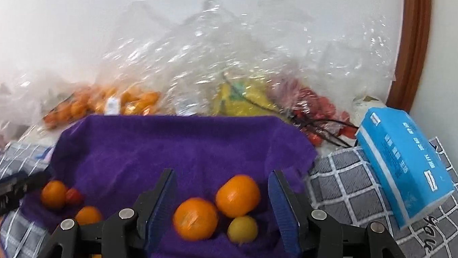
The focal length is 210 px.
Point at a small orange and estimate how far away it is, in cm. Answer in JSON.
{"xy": [238, 196], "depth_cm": 18.6}
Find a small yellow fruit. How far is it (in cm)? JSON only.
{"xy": [244, 228], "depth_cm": 17.1}
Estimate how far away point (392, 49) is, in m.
0.350
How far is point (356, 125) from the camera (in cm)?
29.6
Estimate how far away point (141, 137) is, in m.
0.312
